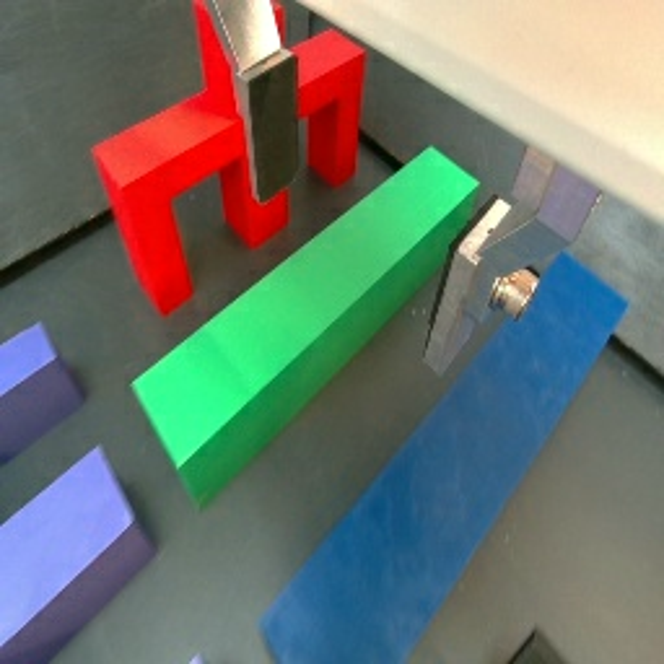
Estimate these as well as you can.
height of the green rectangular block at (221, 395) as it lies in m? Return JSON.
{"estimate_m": 0.037}
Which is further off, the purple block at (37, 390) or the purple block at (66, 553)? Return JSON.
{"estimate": "purple block at (37, 390)"}
